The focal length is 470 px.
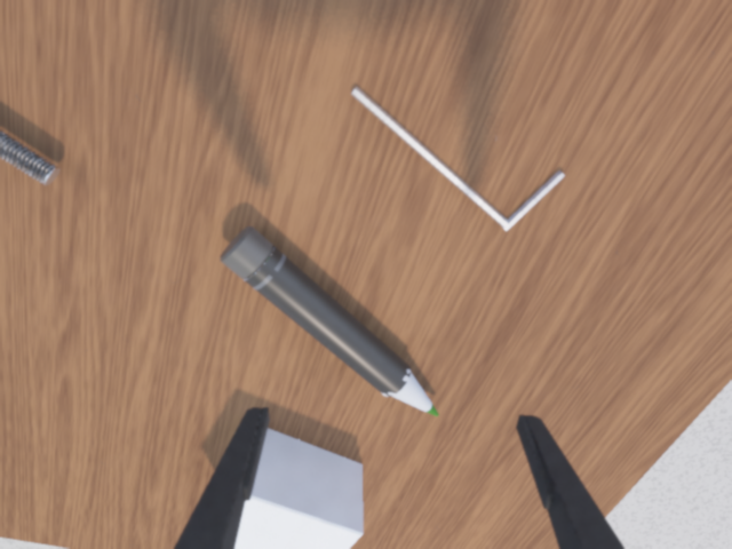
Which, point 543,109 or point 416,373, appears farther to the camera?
point 416,373

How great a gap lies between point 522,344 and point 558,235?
54 millimetres

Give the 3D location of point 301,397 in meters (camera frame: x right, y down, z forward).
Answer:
(-0.031, 0.058, 0.221)

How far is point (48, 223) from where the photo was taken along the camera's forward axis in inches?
6.96

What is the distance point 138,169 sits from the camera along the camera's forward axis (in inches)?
6.60

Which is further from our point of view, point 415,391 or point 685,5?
point 415,391

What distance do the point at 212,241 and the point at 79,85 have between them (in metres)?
0.067

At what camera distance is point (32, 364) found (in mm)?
209

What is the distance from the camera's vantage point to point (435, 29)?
0.485 ft

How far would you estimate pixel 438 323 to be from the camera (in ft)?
0.663

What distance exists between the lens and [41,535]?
268mm

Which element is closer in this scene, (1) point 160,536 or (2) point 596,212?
(2) point 596,212

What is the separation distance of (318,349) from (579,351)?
0.118 metres

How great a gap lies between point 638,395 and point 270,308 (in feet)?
0.588

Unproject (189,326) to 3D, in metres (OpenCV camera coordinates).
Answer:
(-0.076, 0.022, 0.200)

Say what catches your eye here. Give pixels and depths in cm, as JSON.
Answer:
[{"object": "marker", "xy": [321, 317], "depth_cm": 18.0}, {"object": "hex key", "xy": [447, 170], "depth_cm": 16.7}, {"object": "box", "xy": [302, 499], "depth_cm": 20.8}]

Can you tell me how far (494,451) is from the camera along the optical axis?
0.241 metres

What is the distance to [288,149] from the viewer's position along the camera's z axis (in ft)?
0.542
